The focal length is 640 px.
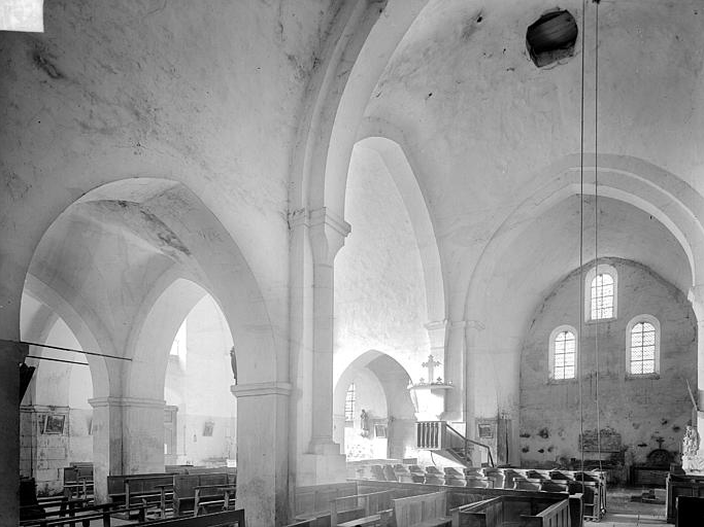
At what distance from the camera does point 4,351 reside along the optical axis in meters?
5.08

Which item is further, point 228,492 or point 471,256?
point 471,256

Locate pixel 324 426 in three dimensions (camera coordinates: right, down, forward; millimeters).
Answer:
(-362, 2126, 8344)

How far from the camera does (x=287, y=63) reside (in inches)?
333

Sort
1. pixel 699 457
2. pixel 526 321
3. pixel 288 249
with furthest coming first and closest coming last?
pixel 526 321, pixel 699 457, pixel 288 249

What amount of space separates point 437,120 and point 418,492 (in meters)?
7.20

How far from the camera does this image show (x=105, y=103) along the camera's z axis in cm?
619

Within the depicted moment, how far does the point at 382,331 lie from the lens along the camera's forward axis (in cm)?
1574

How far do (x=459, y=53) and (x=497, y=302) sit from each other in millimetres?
8034

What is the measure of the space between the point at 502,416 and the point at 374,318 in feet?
21.2

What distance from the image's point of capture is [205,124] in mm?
7396

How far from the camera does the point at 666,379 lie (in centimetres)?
1996

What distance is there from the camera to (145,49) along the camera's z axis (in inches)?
261

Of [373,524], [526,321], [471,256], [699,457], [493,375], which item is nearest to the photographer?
[373,524]

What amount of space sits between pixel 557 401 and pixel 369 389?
6.44 meters

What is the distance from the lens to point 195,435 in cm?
2089

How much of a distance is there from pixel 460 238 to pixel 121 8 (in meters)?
9.52

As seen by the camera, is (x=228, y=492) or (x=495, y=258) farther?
(x=495, y=258)

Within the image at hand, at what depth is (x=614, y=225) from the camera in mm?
18259

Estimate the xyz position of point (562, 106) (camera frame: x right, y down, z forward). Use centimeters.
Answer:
(411, -307, 1251)

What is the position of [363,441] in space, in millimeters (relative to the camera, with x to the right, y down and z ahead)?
(399, 6253, 22547)

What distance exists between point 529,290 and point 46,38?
56.2ft

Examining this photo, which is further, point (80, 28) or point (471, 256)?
point (471, 256)
